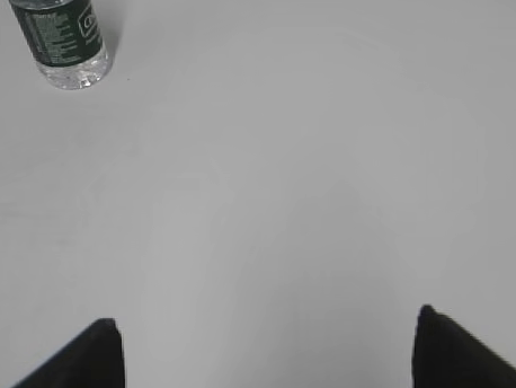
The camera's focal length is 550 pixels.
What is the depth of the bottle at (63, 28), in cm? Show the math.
Actual span ≈ 5.9 cm
Edges: (26, 41), (96, 17)
Span in pixels = √((96 - 26)² + (41 - 17)²) = 74 px
Distance = focal length × actual span / span in pixels = 550 × 5.9 / 74 = 43.9 cm
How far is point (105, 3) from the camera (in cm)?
55.8
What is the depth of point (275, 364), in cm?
34.6
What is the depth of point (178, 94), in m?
0.486
